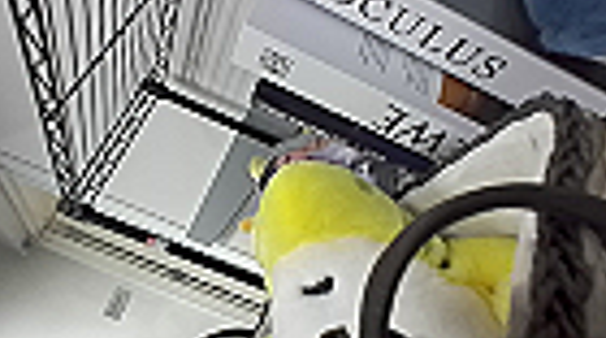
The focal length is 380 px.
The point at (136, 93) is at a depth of 799 mm.
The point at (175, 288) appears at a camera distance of 2713 mm.
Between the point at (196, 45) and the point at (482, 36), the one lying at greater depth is the point at (196, 45).
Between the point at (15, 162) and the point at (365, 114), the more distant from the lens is the point at (15, 162).
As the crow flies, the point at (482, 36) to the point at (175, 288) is 2829 mm.
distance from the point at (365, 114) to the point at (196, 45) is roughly 608 mm
